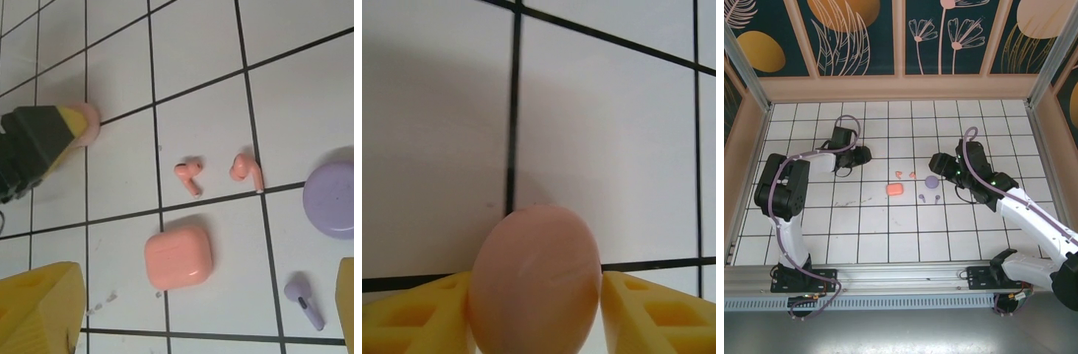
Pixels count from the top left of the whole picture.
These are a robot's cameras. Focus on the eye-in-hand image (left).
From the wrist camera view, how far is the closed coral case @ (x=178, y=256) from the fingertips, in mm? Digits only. 215
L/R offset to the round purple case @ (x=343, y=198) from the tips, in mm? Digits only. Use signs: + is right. 85
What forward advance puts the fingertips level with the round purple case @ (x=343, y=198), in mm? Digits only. 128
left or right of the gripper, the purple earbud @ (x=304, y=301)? right
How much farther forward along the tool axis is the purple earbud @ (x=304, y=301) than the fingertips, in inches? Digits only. 4.2
